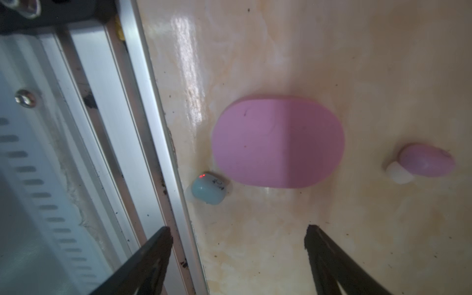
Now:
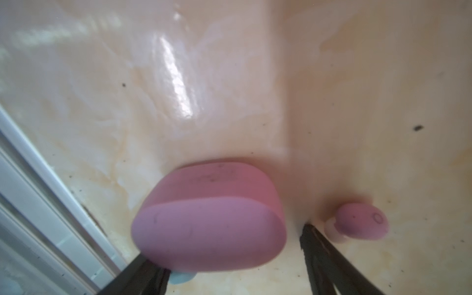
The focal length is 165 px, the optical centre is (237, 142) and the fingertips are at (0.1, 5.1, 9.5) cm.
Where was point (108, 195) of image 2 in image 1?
[196, 120]
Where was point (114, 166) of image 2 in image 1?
[212, 89]
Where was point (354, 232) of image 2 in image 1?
[416, 164]
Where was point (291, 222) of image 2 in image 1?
[352, 163]
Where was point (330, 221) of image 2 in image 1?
[391, 165]
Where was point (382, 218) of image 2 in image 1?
[449, 154]
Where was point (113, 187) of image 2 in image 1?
[204, 112]
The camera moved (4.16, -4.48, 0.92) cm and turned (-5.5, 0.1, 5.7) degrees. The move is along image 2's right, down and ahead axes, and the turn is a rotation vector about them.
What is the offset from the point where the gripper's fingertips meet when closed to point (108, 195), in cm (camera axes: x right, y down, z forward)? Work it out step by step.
Same point in image 1: (196, 120)
Lens distortion: small
Corrected for the turn = (196, 120) rotated by (5.5, -0.1, -5.7) degrees = (192, 108)
Parallax in y = 108 - 195 = -87 px
Pixels from centre = 108 - 142 = -34 px
Depth = (focal length * move down - pixels from centre * move ahead) / parallax = (165 * (-4.48) - (-34) * 0.92) / (-87) = (-739.2 - (-31.28)) / (-87) = -707.92 / (-87) = 8.1 cm
Right of the camera ≈ -6.4 cm
Down from the camera ≈ 2.4 cm
From the fingertips = (right, down, depth) - fingertips = (-6.4, 2.4, 8.1) - (0.1, 5.1, 9.5) = (-6.5, -2.7, -1.4) cm
Is that point where the fingertips would close? no
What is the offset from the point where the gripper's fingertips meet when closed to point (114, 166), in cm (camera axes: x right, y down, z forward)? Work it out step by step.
Same point in image 1: (212, 89)
Lens distortion: small
Corrected for the turn = (212, 89) rotated by (5.5, -0.1, -5.7) degrees = (205, 74)
Parallax in y = 74 - 166 = -92 px
Pixels from centre = 74 - 142 = -68 px
Depth = (focal length * move down - pixels from centre * move ahead) / parallax = (165 * (-4.48) - (-68) * 0.92) / (-92) = (-739.2 - (-62.56)) / (-92) = -676.64 / (-92) = 7.4 cm
Right of the camera = (x - centre x) * depth / focal length = (114 - 237) * 7.4 / 165 = -5.5 cm
Down from the camera = (y - centre y) * depth / focal length = (166 - 142) * 7.4 / 165 = 1.1 cm
From the fingertips = (right, down, depth) - fingertips = (-5.5, 1.1, 7.4) - (0.1, 5.1, 9.5) = (-5.6, -4.0, -2.1) cm
Is that point where the fingertips would close? no
